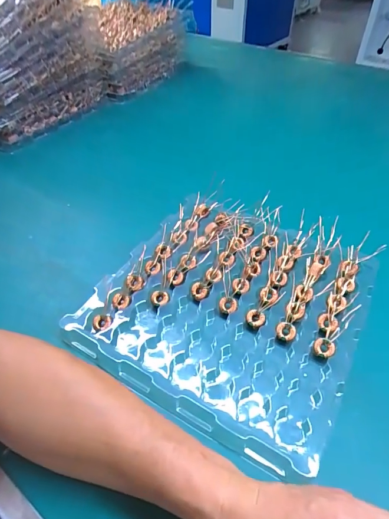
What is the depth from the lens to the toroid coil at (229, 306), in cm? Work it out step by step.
Opposite edges: (218, 305), (237, 305)
True span parallel to the image plane ≈ 2.2 cm
Span in pixels = 237 - 218 = 19 px
Focal length ≈ 340 px
Distance from the camera = focal length · true span / span in pixels = 340 · 2.2 / 19 = 39.4 cm
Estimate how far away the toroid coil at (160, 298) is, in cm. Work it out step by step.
Opposite edges: (150, 298), (169, 298)
True span parallel to the image plane ≈ 2.3 cm
Span in pixels = 169 - 150 = 19 px
Distance from the camera = focal length · true span / span in pixels = 340 · 2.3 / 19 = 41.2 cm
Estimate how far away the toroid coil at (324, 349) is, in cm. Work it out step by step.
Opposite edges: (312, 348), (335, 348)
True span parallel to the image plane ≈ 2.4 cm
Span in pixels = 335 - 312 = 23 px
Distance from the camera = focal length · true span / span in pixels = 340 · 2.4 / 23 = 35.5 cm
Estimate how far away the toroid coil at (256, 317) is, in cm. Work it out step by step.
Opposite edges: (255, 309), (255, 329)
True span parallel to the image plane ≈ 2.3 cm
Span in pixels = 329 - 309 = 20 px
Distance from the camera = focal length · true span / span in pixels = 340 · 2.3 / 20 = 39.1 cm
